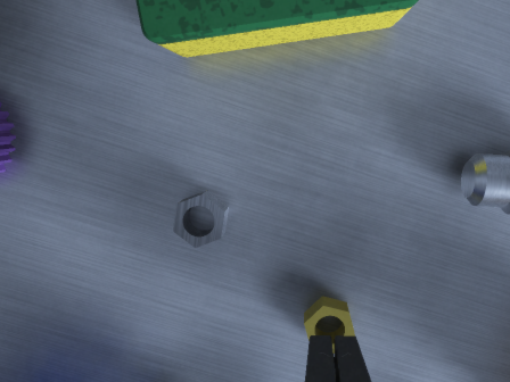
sideways offset of pixel (x=0, y=163) from fingertips ... Left by 10.8 centimetres.
the nut at (x=194, y=232) left/right of gripper ... Left.
the nut at (x=328, y=309) offset from fingertips ... Left by 0.0 centimetres, then up by 1.0 centimetres, then forward by 1.7 centimetres.
